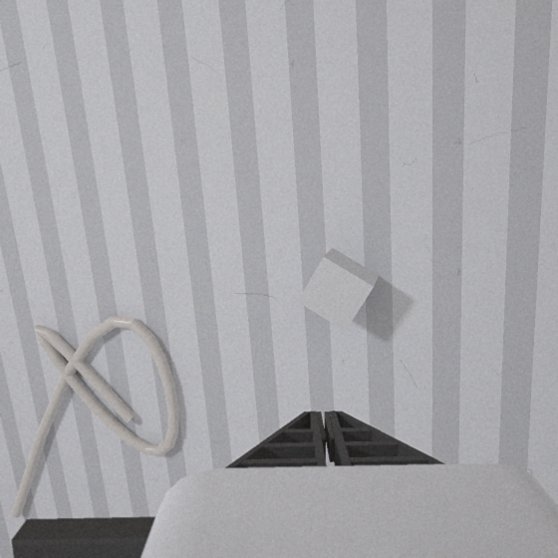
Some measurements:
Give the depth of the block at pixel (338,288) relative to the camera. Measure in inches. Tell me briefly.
8.7 inches, roughly.

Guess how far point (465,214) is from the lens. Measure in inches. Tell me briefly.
Roughly 8.4 inches.

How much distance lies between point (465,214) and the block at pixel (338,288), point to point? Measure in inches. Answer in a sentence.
It comes to 2.4 inches.

